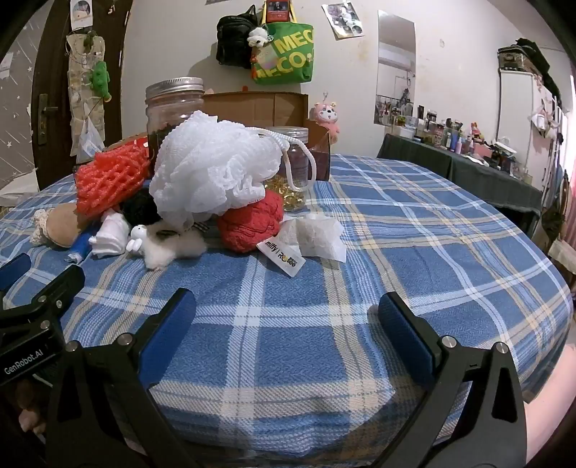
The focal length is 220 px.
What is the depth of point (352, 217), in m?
0.20
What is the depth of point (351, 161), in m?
0.45
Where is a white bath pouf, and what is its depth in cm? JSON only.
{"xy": [212, 169], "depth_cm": 10.9}
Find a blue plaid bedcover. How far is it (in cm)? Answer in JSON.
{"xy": [359, 223], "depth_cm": 19.3}
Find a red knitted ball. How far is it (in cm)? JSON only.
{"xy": [252, 223], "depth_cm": 14.5}
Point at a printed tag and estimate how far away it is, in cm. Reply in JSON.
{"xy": [280, 259], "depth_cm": 13.3}
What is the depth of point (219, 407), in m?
0.06
